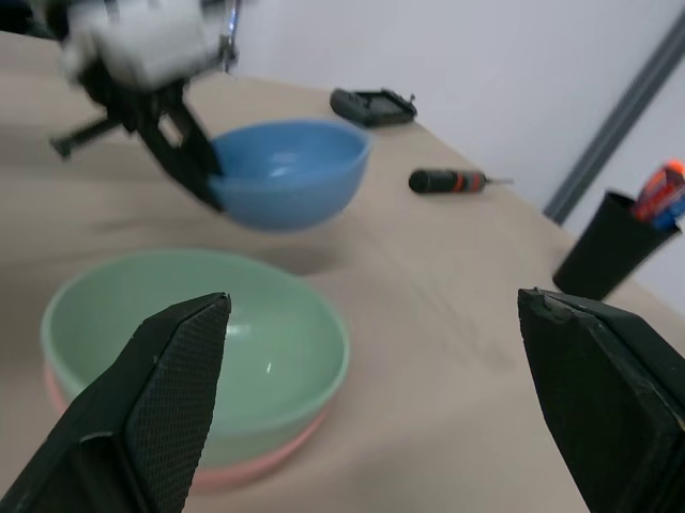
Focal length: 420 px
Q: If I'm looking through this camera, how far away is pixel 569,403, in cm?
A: Around 7.6 centimeters.
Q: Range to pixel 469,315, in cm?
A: 40.8 centimeters.
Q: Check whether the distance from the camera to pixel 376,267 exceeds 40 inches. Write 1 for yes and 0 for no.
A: 0
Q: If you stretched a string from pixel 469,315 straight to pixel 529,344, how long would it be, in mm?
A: roughly 327 millimeters
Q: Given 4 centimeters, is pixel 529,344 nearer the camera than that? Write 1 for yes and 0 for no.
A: 0
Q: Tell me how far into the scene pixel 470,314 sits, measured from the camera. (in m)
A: Its depth is about 0.409 meters.
